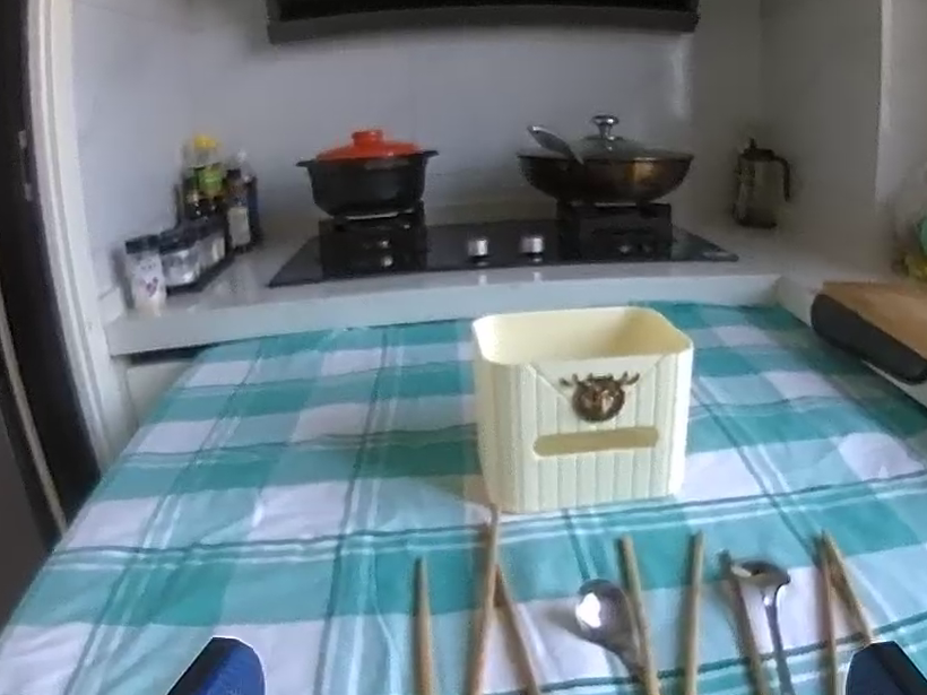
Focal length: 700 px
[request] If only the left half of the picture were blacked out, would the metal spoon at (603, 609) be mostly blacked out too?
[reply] no
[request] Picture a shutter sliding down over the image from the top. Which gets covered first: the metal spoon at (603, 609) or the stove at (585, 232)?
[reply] the stove
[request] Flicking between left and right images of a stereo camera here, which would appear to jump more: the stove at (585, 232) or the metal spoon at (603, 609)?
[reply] the metal spoon
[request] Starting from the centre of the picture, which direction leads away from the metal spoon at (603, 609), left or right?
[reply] left
